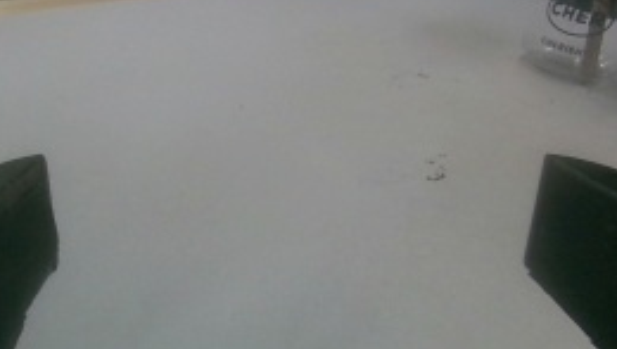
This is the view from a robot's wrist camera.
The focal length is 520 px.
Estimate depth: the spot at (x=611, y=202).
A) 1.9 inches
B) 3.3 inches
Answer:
B)
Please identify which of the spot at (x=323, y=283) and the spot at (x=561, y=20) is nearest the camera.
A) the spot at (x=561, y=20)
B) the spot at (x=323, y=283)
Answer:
B)
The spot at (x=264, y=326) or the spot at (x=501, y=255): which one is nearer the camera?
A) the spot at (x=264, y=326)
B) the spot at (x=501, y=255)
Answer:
A)
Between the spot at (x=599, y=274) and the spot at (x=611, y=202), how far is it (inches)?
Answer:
0.4 inches
